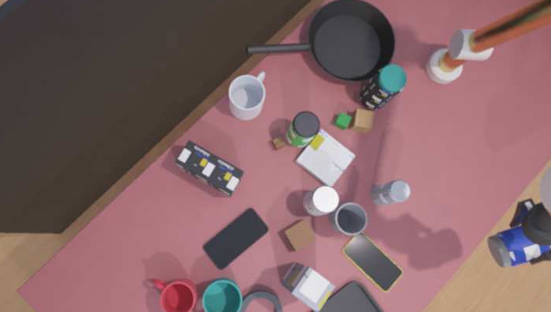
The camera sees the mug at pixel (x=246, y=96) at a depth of 113.3 cm.
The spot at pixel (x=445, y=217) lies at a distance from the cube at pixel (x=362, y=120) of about 34.0 cm.
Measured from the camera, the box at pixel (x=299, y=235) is 104.6 cm away.
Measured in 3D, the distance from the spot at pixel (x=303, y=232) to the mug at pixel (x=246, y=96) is 38.6 cm.
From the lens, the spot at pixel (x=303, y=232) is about 104.9 cm away.
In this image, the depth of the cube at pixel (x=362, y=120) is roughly 111.1 cm.
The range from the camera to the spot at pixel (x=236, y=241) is 105.5 cm.
